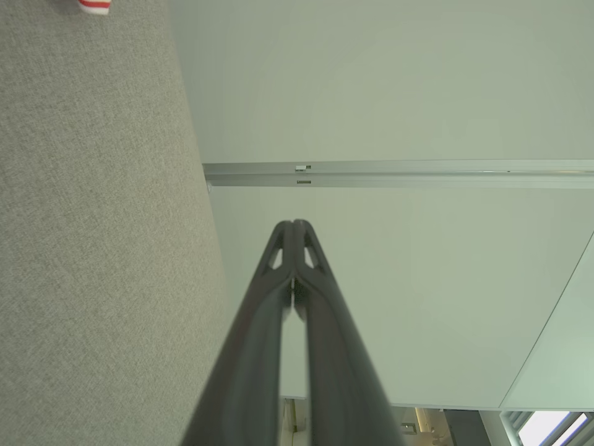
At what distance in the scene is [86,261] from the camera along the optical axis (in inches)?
7.65

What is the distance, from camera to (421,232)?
2.340ft

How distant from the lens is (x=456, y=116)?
0.599 m

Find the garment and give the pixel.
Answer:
(94, 5)

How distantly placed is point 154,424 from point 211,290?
0.589ft

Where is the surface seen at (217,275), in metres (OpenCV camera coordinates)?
(-0.119, 0.079, 0.453)

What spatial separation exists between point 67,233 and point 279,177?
0.535 metres

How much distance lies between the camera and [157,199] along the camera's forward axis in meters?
0.282

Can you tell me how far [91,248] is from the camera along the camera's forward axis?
199 millimetres

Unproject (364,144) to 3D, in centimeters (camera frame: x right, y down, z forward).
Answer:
(14.2, -16.5, 63.9)

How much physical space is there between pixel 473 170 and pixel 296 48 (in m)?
0.439

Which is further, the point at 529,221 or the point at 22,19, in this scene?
the point at 529,221

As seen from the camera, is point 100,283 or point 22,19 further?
point 100,283

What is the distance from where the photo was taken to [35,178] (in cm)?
15.6

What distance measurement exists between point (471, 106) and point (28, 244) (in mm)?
699

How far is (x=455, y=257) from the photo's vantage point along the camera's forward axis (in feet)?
2.438

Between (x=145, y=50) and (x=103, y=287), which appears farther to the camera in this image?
(x=145, y=50)

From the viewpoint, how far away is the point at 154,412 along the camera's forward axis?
10.91 inches
